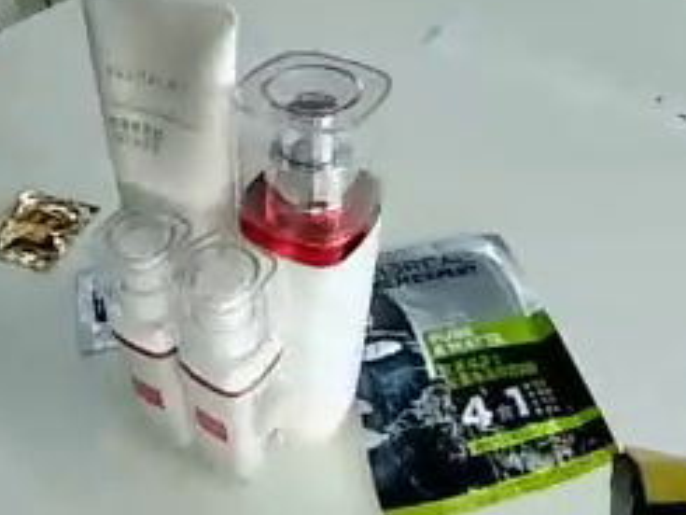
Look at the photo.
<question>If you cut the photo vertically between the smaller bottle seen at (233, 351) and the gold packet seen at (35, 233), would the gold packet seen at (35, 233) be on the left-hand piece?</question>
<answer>yes</answer>
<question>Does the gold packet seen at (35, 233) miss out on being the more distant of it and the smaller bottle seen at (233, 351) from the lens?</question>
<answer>no</answer>
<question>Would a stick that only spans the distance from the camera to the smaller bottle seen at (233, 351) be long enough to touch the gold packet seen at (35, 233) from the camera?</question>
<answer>no</answer>
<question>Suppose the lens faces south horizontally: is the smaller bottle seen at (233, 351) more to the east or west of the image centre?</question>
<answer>east</answer>
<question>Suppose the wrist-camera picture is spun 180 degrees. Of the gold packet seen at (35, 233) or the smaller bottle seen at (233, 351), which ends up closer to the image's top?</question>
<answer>the smaller bottle</answer>
